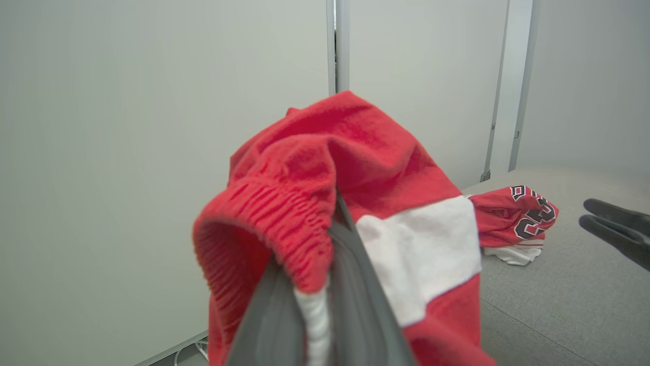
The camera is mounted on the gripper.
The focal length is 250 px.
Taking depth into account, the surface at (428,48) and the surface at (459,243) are 1010 millimetres apart.
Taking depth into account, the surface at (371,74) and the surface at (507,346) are 741 millimetres apart.
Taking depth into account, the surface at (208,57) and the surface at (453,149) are 1112 millimetres apart.
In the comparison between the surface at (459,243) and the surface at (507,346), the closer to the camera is the surface at (459,243).
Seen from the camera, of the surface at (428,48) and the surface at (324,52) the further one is the surface at (428,48).
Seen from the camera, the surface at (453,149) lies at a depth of 1206 millimetres.
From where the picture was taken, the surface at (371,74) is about 803 millimetres away.
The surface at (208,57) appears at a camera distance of 532 millimetres.
